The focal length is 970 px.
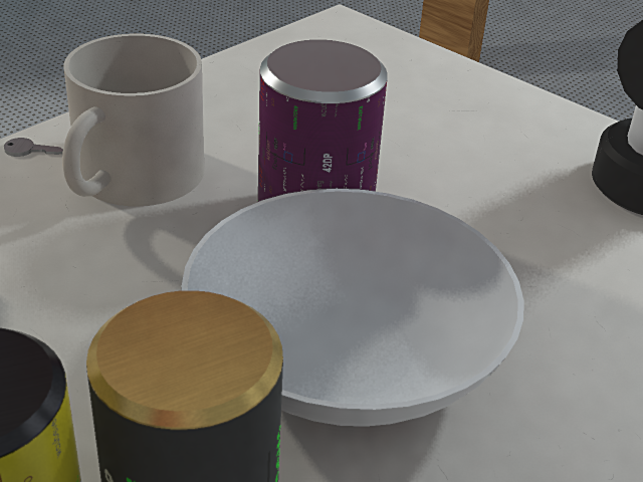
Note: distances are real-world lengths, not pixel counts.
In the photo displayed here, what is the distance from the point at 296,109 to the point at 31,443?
274 mm

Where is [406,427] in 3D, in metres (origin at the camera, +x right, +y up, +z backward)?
(0.043, -0.094, -0.487)

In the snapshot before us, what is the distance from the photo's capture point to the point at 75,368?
0.51 meters

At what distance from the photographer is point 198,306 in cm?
38.6

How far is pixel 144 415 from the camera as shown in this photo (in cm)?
34.1

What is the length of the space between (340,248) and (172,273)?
0.10 m

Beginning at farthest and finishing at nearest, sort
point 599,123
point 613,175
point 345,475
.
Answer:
point 599,123, point 613,175, point 345,475

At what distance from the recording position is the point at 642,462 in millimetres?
477

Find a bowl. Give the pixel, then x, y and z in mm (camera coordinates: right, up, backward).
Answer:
(366, 300), at (26, -34, -557)

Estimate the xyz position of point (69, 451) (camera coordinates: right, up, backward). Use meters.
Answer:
(-0.090, -0.075, -0.346)

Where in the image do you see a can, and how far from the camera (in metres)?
(319, 117), 0.539 metres

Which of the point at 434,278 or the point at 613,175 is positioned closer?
the point at 434,278

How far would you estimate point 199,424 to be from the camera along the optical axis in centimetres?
34.1

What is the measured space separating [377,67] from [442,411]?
0.20 metres

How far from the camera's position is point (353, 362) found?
517 mm

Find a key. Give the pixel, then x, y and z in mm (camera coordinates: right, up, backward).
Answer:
[28,148], at (-202, 64, -670)

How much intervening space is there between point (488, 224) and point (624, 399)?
16.1cm

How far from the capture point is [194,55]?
0.63m

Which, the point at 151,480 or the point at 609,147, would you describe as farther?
the point at 609,147

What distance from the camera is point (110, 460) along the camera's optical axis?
368 mm

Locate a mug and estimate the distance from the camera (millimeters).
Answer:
[134,128], 592 millimeters
